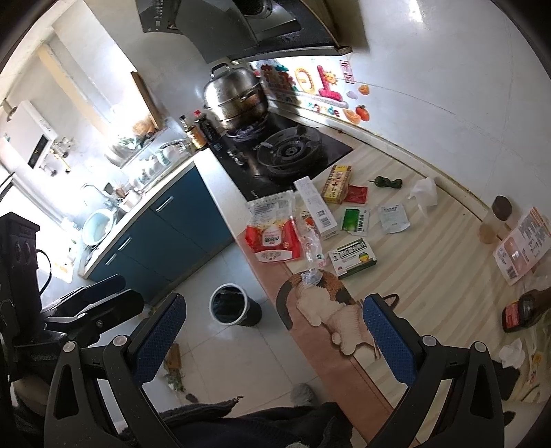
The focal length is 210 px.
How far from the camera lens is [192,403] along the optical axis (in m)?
1.067

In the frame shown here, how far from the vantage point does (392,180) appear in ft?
1.767

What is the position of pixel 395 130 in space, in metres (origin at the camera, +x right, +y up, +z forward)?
(0.352, 0.306, 0.500)

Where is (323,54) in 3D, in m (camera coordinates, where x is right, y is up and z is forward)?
(0.128, 0.483, 0.408)

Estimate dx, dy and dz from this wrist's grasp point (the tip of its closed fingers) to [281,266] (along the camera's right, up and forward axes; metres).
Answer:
(0.014, -0.047, 0.411)

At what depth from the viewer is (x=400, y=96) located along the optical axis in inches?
15.36

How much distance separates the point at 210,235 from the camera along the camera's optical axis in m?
1.532

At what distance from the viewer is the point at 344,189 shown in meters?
0.576

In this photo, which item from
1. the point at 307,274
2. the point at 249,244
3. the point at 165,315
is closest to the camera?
the point at 165,315

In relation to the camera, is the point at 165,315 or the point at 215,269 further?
the point at 215,269

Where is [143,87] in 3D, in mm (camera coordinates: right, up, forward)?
(-676, 755, 736)

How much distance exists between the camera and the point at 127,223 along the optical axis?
3.614 feet

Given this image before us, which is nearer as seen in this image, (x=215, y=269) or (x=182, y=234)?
(x=182, y=234)

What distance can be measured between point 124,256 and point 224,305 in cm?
80.0

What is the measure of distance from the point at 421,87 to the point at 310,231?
477mm

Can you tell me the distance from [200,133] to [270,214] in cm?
77.4

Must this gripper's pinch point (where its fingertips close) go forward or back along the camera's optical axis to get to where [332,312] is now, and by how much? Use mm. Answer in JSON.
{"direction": "forward", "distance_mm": 306}

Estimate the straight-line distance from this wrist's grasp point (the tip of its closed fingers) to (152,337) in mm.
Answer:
79

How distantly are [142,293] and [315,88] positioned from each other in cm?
187.2

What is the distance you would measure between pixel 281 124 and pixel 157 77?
729mm

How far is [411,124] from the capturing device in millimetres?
426

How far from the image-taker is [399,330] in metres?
0.075

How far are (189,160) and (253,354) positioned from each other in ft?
4.046

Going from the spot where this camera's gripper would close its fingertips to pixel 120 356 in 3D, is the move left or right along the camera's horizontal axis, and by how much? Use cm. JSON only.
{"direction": "left", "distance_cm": 6.0}

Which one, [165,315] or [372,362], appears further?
[372,362]

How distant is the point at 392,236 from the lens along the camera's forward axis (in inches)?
18.15

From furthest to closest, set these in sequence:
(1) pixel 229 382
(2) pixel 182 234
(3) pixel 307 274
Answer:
(2) pixel 182 234, (1) pixel 229 382, (3) pixel 307 274
